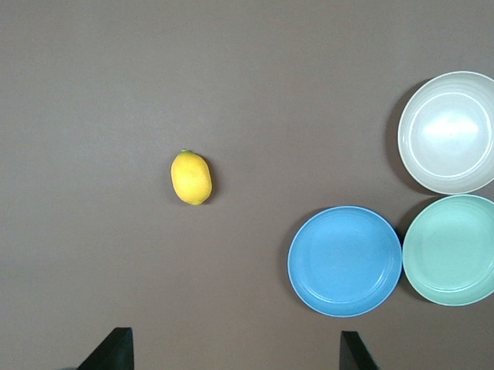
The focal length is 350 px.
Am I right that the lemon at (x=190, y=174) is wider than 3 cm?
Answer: yes
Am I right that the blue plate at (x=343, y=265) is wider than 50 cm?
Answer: no
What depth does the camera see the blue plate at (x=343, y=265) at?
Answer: 62.5 cm
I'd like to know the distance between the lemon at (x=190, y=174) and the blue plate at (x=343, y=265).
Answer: 30.9 cm
